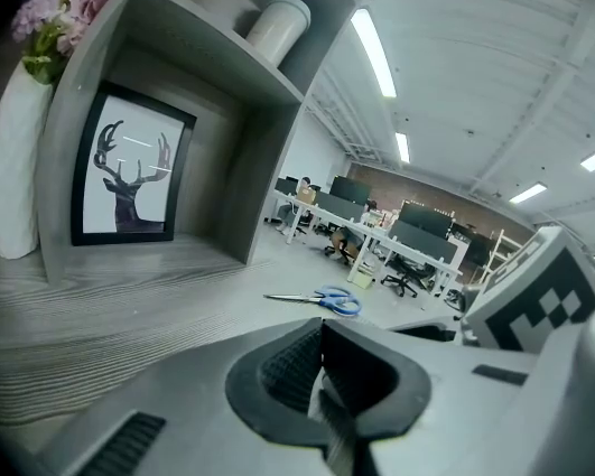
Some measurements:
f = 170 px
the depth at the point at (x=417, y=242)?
roughly 6 ft

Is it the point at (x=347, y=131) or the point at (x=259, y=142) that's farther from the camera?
the point at (x=347, y=131)

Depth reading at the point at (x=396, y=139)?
roughly 9 ft

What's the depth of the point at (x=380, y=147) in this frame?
roughly 12 ft

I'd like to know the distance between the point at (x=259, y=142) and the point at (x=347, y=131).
roughly 14 ft

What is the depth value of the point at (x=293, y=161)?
roughly 12 ft

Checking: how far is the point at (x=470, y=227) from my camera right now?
roughly 10 ft

